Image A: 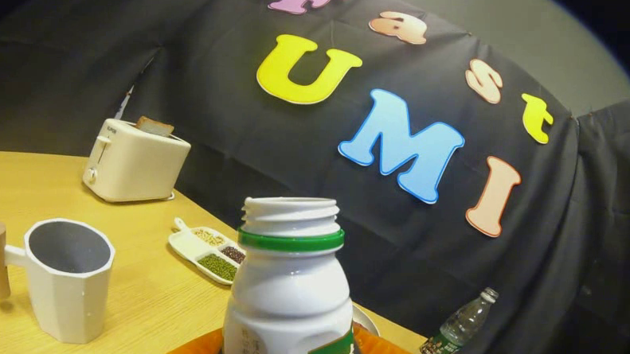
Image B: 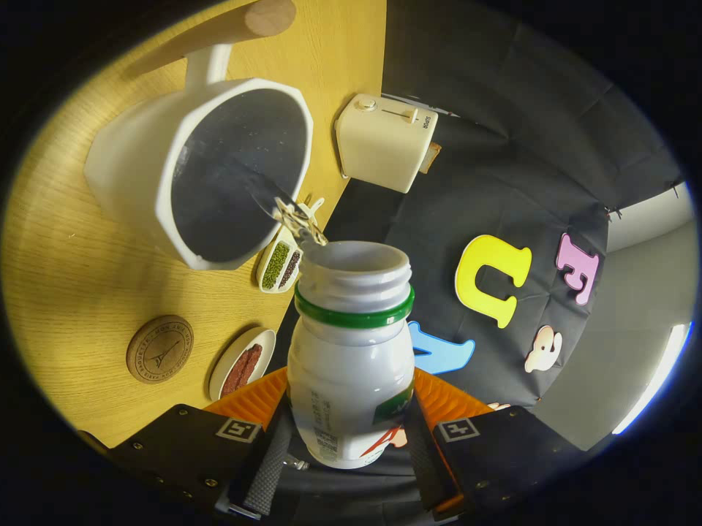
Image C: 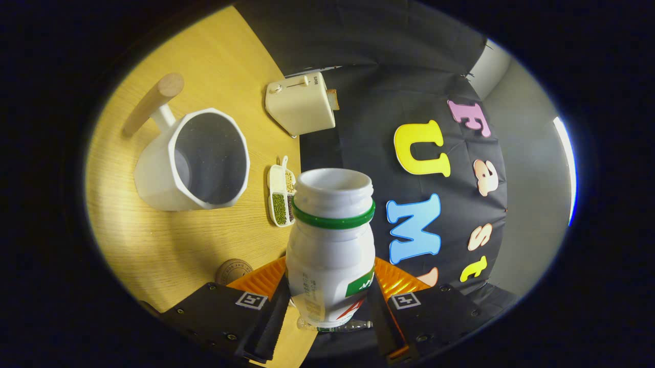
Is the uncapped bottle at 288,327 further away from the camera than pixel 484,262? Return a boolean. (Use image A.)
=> False
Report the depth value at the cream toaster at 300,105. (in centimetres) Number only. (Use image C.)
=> 43.1
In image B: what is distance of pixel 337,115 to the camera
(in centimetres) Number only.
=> 40.6
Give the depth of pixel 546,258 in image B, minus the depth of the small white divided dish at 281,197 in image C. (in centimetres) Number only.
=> 35.2
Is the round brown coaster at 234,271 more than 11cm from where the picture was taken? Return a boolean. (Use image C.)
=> True
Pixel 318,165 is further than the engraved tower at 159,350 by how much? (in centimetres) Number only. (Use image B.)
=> 26.2
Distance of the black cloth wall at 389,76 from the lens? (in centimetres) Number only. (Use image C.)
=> 82.3
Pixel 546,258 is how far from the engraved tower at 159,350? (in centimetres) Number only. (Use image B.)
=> 122.1
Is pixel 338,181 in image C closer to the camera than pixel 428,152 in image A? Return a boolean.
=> True
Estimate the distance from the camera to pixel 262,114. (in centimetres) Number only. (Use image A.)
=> 85.9
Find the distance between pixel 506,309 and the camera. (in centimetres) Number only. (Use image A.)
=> 60.2
